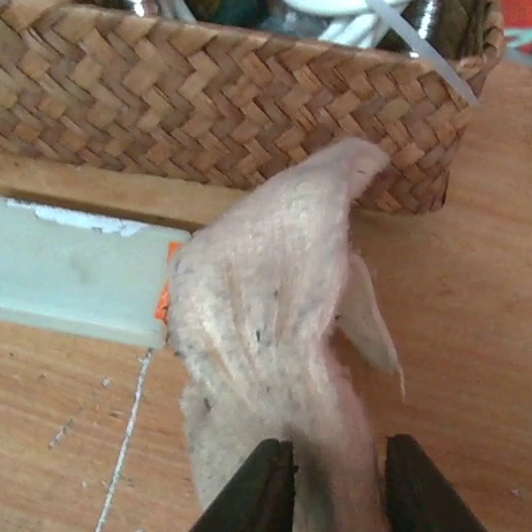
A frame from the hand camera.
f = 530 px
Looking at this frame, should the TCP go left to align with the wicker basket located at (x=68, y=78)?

Yes

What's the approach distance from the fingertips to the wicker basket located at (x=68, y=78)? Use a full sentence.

The forward distance from the fingertips along the tool axis to the wicker basket located at (x=68, y=78) is 0.135m.

